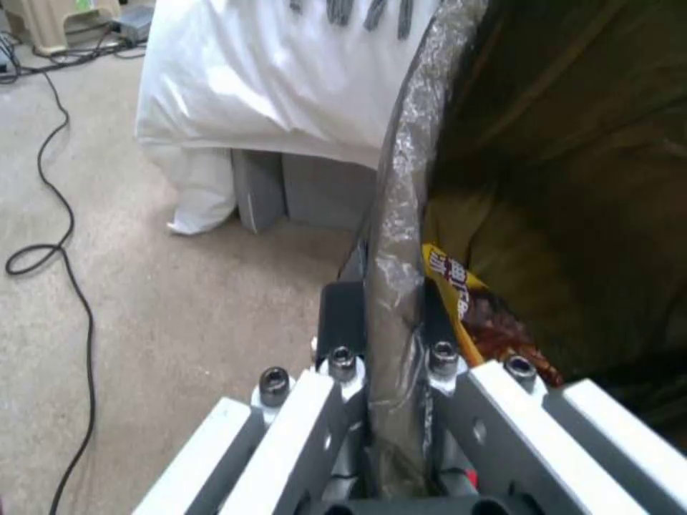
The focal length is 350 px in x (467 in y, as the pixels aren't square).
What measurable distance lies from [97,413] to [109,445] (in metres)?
0.055

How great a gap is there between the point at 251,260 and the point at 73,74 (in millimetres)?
1109

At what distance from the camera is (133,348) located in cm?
64.4

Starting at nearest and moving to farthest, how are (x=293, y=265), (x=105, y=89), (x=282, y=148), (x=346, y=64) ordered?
(x=346, y=64) → (x=282, y=148) → (x=293, y=265) → (x=105, y=89)

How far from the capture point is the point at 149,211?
0.877 meters

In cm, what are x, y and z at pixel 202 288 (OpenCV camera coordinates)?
(-29.2, 4.8, 73.3)

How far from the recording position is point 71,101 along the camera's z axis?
3.944 ft

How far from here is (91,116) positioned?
1.148 meters

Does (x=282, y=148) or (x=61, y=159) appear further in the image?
(x=61, y=159)

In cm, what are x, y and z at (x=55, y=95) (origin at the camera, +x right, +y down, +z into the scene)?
(-99.3, -41.9, 121.7)

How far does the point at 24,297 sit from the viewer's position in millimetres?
704

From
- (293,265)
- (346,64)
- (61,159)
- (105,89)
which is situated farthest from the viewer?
(105,89)

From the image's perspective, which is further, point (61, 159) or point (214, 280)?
point (61, 159)

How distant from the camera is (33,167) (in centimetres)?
96.6

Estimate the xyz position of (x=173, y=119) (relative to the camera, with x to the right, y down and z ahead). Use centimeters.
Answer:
(-31.6, -19.3, 65.9)

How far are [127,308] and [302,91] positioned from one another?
18.64 inches

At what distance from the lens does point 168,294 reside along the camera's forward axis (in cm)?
72.1

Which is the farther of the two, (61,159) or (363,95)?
(61,159)

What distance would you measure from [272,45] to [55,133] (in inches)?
36.66

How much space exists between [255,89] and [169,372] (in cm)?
39.7

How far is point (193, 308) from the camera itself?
2.302 ft

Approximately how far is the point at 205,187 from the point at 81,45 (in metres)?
1.219

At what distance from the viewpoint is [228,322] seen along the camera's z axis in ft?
2.246
